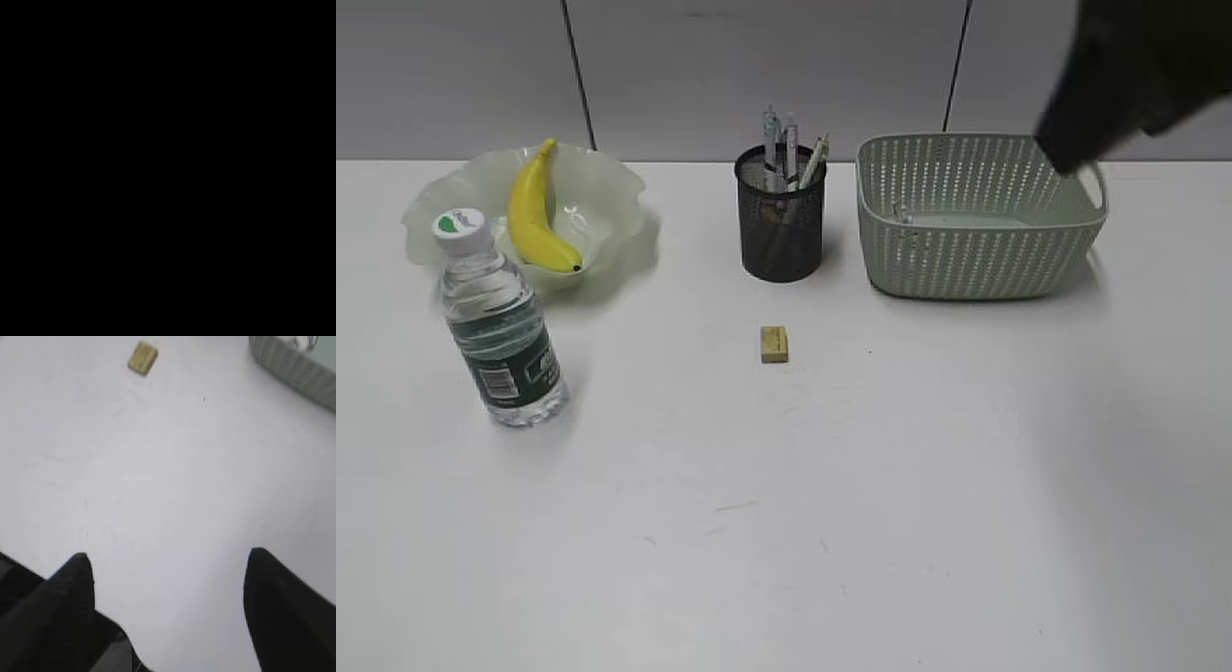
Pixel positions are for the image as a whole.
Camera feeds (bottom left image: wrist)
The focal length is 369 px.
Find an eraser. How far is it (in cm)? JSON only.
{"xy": [143, 357], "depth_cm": 39.8}
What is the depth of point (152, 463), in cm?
40.6
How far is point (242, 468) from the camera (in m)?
0.40
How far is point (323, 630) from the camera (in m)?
0.07
